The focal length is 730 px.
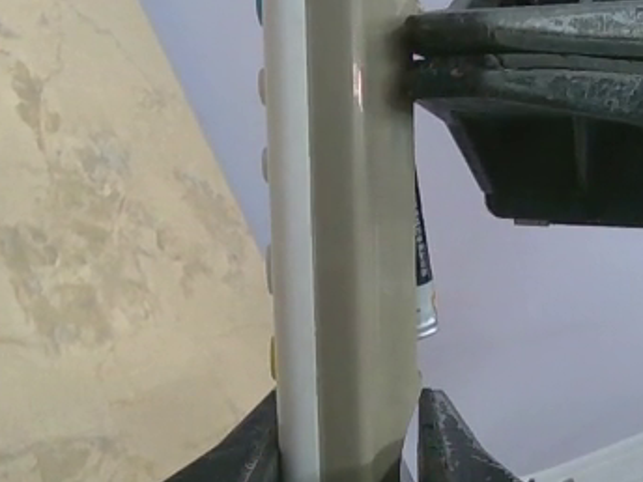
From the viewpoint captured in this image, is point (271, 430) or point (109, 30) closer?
point (271, 430)

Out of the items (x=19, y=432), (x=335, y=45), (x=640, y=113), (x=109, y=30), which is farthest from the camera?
(x=109, y=30)

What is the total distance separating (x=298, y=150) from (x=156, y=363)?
43.5 cm

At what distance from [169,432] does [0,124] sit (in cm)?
22.1

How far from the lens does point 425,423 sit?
118 mm

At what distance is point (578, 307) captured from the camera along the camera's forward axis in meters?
0.75

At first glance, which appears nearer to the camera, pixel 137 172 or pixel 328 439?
pixel 328 439

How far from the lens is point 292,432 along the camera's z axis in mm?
103

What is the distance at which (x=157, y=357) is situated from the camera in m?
0.52

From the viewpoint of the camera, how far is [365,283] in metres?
0.10

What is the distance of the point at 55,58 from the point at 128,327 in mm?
224

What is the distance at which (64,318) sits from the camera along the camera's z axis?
17.47 inches

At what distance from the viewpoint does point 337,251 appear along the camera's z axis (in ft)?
0.33

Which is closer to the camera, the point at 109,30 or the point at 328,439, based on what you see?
the point at 328,439

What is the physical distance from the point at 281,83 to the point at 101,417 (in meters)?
0.37

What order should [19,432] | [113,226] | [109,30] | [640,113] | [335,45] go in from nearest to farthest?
[335,45] → [640,113] → [19,432] → [113,226] → [109,30]

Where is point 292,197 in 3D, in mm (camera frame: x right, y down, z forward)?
(-4, -6, 101)

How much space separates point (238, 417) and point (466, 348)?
1.002ft

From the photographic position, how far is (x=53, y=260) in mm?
460

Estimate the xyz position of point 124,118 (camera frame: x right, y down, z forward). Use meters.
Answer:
(-0.165, -0.102, 0.643)

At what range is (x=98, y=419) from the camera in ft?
1.41

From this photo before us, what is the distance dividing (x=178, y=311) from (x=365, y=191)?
49.0 cm

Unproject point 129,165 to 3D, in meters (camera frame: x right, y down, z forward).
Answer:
(-0.152, -0.060, 0.611)
